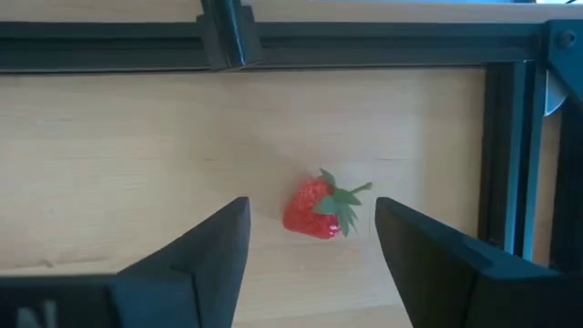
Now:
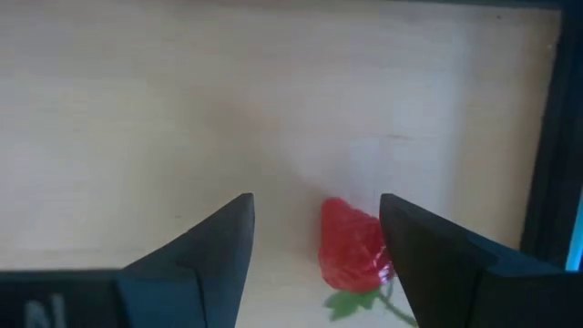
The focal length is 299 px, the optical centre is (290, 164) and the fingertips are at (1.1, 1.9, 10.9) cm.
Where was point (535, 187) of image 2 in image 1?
[482, 190]
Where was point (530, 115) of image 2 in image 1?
[472, 141]
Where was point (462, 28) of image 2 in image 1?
[416, 85]
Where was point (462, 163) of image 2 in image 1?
[428, 176]
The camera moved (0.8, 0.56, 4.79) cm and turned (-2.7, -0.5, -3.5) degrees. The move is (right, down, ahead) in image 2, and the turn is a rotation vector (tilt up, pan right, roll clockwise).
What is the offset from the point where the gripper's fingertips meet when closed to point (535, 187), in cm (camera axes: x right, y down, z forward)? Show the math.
Same point in image 1: (482, 190)
Lens distortion: small
Without the rotation = (482, 190) rotated by (2.7, 0.5, 3.5) degrees = (483, 188)
Parallax in x = 483 - 535 = -52 px
Pixels from centre = 483 - 290 = 193 px
Depth = (focal length × move right - pixels from centre × move ahead) / parallax = (299 × 0.8 - 193 × 4.79) / (-52) = (239.2 - 924.47) / (-52) = -685.27 / (-52) = 13.2 cm
Right of the camera ≈ 11.0 cm
Down from the camera ≈ 1.0 cm
From the fingertips = (right, down, depth) - fingertips = (11.0, 1.0, 13.2) - (1.1, 1.9, 10.9) = (9.9, -0.9, 2.3) cm
If I closed now, would that point be between the fingertips? no
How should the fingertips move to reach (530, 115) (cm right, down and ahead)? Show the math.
Same point in image 1: (472, 141)
Lens distortion: small
Without the rotation = (472, 141) rotated by (2.7, 0.5, 3.5) degrees = (478, 138)
Parallax in x = 478 - 530 = -52 px
Pixels from centre = 478 - 290 = 188 px
Depth = (focal length × move right - pixels from centre × move ahead) / parallax = (299 × 0.8 - 188 × 4.79) / (-52) = (239.2 - 900.52) / (-52) = -661.32 / (-52) = 12.7 cm
Right of the camera = (x - centre x) × depth / focal length = (530 - 290) × 12.7 / 299 = 10.2 cm
Down from the camera = (y - centre y) × depth / focal length = (115 - 164) × 12.7 / 299 = -2.1 cm
From the fingertips = (right, down, depth) - fingertips = (10.2, -2.1, 12.7) - (1.1, 1.9, 10.9) = (9.1, -4.0, 1.8) cm
If I closed now, would that point be between the fingertips? no
